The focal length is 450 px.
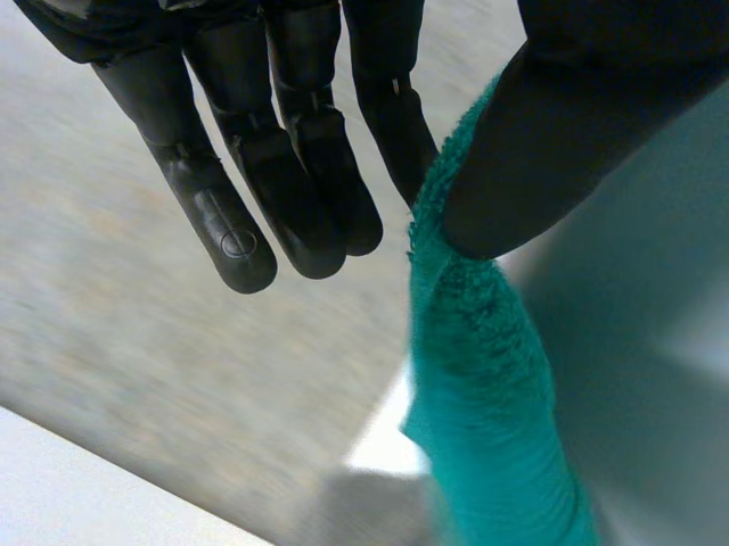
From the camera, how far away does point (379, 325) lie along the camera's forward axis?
62.3 cm

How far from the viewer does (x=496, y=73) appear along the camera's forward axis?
24.35 inches

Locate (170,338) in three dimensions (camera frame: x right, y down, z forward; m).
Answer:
(-0.258, 0.081, 0.589)

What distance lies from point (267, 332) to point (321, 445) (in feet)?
0.582

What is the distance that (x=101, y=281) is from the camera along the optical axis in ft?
1.881

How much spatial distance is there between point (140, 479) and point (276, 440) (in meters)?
0.178

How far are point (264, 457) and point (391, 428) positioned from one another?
0.646ft

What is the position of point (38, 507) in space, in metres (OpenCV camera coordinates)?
(-0.363, 0.257, 0.492)

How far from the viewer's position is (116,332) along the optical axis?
0.580 metres

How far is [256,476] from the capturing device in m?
0.617

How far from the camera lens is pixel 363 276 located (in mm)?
615

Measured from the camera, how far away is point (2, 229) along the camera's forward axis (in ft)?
1.818

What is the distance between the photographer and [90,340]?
57.7 centimetres

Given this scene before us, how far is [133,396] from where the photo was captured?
1.932ft

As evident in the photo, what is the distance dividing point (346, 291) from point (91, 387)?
14.07 inches

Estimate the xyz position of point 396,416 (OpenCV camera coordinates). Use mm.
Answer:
(39, 173, 551)

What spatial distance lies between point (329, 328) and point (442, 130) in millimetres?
313

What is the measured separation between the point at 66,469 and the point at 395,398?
0.415 m
